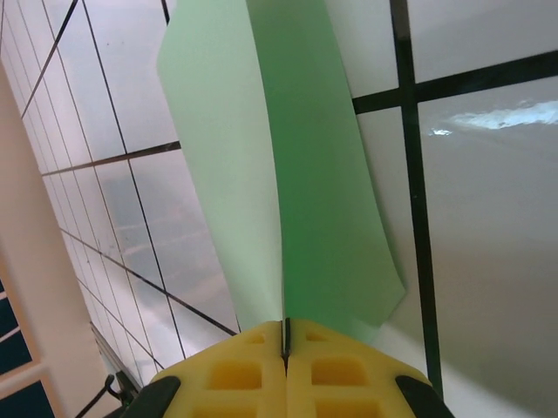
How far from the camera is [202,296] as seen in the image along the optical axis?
0.20 metres

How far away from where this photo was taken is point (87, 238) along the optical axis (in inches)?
17.27

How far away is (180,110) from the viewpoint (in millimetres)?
151

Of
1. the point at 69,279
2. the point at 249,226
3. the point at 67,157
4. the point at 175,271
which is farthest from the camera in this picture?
the point at 69,279

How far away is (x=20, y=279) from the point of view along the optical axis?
24.91 inches

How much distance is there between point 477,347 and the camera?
0.260ft

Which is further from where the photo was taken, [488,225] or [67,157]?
[67,157]

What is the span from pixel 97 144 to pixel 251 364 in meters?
0.26

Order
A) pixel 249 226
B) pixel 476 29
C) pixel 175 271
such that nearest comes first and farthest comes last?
pixel 476 29
pixel 249 226
pixel 175 271

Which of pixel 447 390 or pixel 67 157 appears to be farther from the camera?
pixel 67 157

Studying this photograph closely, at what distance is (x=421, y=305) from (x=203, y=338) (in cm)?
16.5

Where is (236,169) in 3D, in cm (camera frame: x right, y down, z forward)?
(-1.6, -1.6, 13.1)

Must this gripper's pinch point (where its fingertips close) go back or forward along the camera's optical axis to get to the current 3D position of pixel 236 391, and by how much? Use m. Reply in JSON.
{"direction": "back", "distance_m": 0.034}

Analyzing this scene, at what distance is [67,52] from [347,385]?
1.007 ft

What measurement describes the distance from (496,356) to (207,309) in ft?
0.51

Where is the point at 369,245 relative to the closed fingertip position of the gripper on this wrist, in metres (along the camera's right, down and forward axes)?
(0.022, -0.026, -0.001)

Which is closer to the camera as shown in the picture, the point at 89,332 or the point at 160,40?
the point at 160,40

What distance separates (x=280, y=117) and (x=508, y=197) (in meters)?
0.06

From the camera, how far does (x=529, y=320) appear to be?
0.226 feet

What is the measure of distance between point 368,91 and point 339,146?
1.5 cm

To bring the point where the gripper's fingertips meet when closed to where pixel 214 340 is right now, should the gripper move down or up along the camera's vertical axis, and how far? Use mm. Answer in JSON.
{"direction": "down", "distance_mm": 42}

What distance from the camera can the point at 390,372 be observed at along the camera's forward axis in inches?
2.51

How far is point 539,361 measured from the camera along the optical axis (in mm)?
70

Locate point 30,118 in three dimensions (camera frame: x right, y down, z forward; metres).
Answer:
(-0.370, -0.140, 0.508)

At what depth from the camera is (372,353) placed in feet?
0.23

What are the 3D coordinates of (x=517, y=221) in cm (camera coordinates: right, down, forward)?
(4.6, 0.2, 6.6)

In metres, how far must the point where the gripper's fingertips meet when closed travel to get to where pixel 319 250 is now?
0.03
